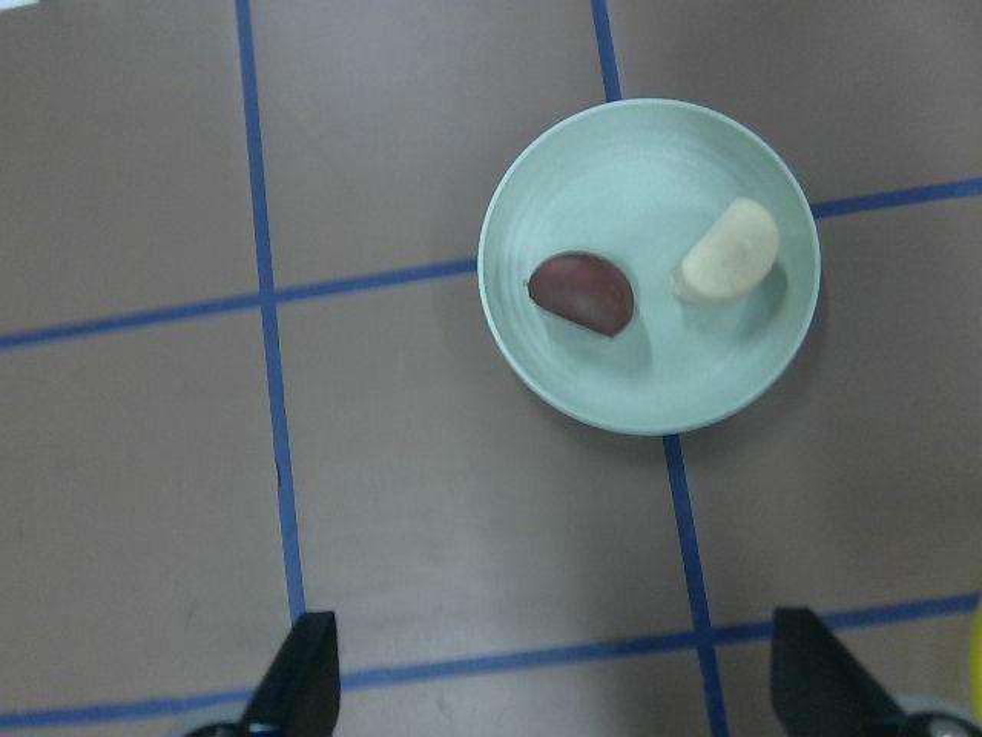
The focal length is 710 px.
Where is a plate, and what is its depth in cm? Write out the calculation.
Pixel: (629, 180)
Endpoints: (477, 267), (820, 267)
Apparent size = 820 − 477 = 343 px
Actual size ≈ 19.9 cm
Distance from the camera = focal length × actual size / apparent size = 710 × 19.9 / 343 = 41.2 cm
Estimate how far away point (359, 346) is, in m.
0.456
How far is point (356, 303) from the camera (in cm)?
45.9
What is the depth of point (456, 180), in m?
0.463
